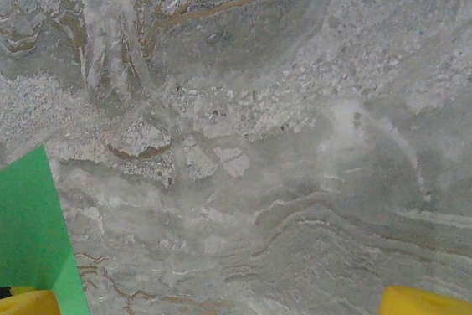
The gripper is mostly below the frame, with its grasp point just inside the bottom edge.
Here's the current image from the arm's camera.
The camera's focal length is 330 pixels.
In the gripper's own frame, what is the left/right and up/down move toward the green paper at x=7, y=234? It's 14 centimetres left and 6 centimetres down in the gripper's frame.
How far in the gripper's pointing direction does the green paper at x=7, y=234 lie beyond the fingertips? About 12 centimetres, forward only.
